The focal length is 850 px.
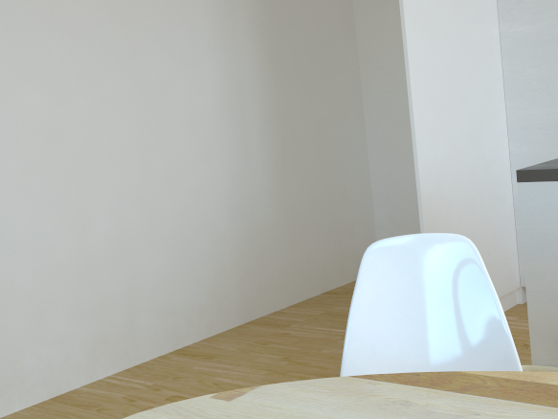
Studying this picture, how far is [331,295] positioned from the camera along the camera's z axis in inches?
216

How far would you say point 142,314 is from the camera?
4.43 meters

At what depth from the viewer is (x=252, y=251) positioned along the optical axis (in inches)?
200

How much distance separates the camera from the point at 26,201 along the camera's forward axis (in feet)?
12.8

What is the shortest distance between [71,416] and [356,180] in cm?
284

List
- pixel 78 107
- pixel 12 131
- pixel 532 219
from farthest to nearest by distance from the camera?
pixel 78 107 → pixel 12 131 → pixel 532 219

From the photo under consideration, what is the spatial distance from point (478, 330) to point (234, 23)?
134 inches

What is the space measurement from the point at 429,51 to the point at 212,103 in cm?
137

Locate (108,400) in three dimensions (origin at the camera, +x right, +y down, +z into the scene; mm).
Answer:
(-778, 869, 3888)

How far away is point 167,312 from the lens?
180 inches

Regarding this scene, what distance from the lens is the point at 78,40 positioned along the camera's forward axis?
4133mm

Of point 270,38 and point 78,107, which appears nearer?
point 78,107

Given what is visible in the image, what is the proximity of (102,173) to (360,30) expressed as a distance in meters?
2.44

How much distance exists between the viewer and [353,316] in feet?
6.54

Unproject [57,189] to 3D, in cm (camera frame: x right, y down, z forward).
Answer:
(-106, -10, 404)

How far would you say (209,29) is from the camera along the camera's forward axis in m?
4.81

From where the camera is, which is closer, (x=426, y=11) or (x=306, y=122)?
(x=426, y=11)

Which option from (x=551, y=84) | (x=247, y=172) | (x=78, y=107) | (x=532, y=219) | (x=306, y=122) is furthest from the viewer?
(x=306, y=122)

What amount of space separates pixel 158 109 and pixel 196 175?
44 cm

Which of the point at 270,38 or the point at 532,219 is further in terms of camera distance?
the point at 270,38

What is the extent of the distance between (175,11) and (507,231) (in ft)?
7.15

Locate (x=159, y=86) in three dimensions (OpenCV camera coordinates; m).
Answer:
(-0.64, -0.66, 4.53)

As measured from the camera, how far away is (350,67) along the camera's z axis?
586cm
